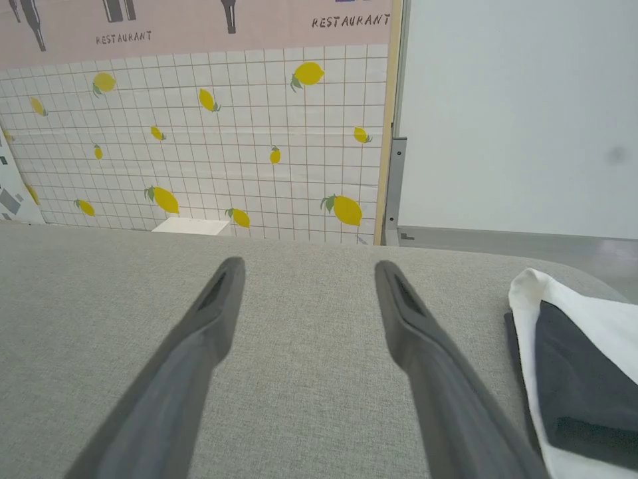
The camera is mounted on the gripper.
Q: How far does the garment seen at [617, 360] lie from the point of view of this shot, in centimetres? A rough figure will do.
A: 25
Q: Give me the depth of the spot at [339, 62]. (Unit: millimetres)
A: 731
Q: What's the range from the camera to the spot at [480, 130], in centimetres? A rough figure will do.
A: 90
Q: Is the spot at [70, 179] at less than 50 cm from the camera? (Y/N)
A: N
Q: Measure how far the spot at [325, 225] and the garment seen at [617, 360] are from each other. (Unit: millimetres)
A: 725
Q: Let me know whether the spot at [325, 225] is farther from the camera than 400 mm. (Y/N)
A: Y
